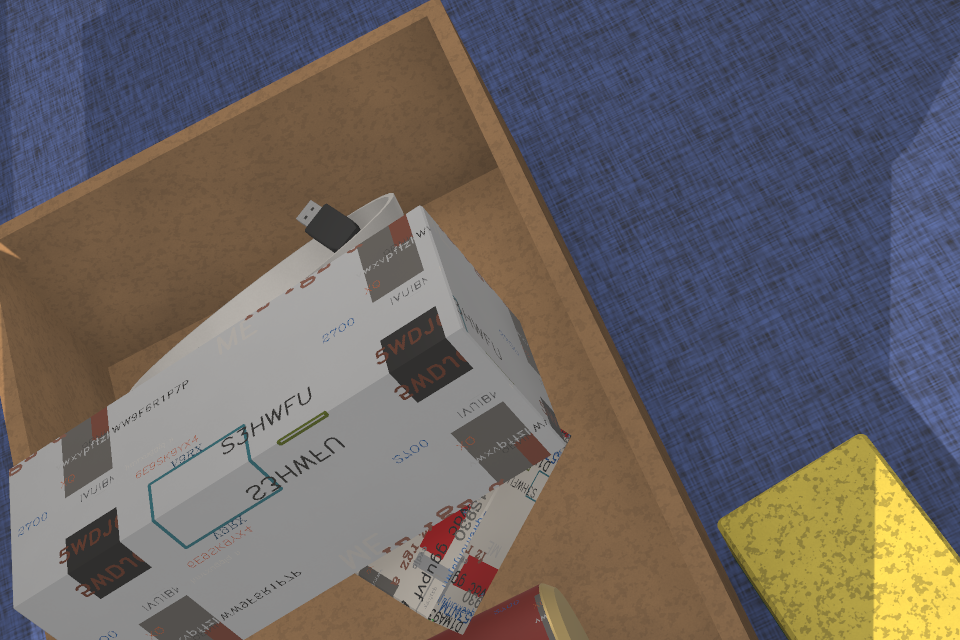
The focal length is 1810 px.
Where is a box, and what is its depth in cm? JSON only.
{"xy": [283, 451], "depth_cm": 67.1}
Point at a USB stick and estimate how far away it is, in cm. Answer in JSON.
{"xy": [327, 225], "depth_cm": 87.6}
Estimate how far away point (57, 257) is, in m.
0.907
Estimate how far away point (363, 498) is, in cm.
69.5
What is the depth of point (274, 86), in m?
0.878
